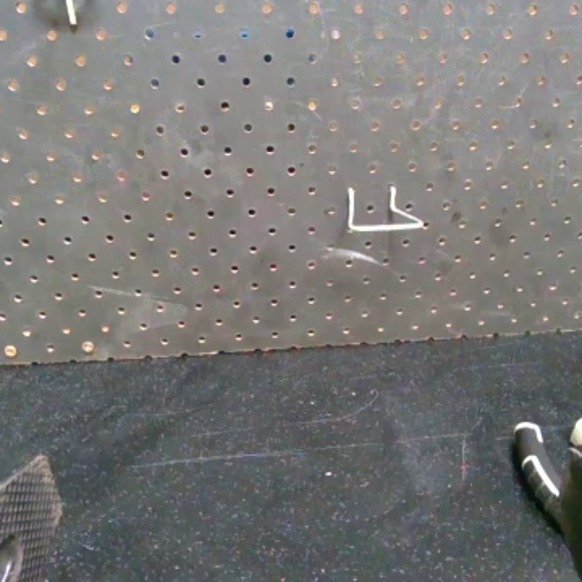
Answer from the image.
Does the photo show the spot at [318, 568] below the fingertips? Yes.
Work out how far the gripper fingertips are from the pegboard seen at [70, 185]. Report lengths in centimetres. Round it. About 28cm.
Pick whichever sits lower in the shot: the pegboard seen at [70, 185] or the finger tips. The finger tips.
